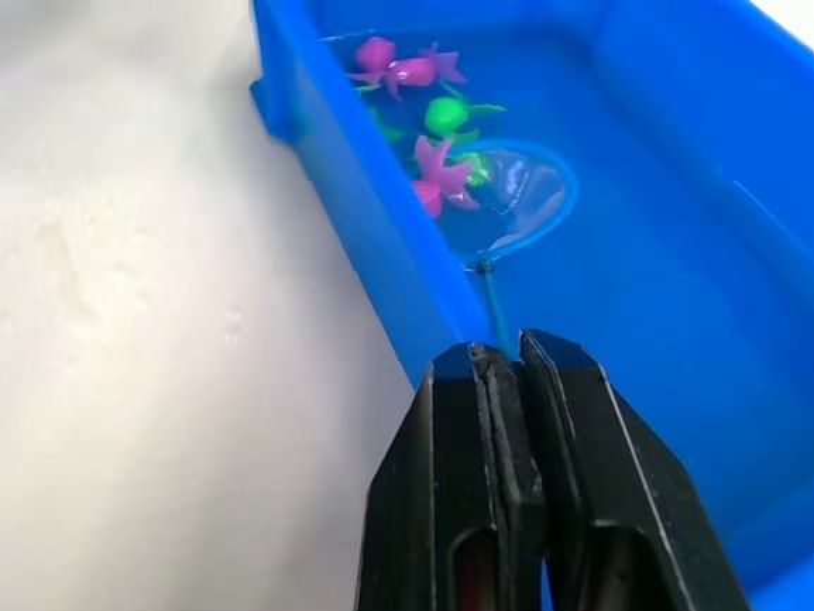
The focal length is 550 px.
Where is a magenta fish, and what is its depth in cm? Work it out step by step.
Location: (418, 71)
Edge pixels: (360, 65), (463, 77)
Apparent size = sqrt((463 - 360)^2 + (77 - 65)^2) = 104 px
Real size: about 4.7 cm
Depth = focal length * real size / apparent size = 550 * 4.7 / 104 = 24.9 cm
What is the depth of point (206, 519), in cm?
17.1
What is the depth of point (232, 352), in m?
0.203
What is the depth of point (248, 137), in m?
0.251
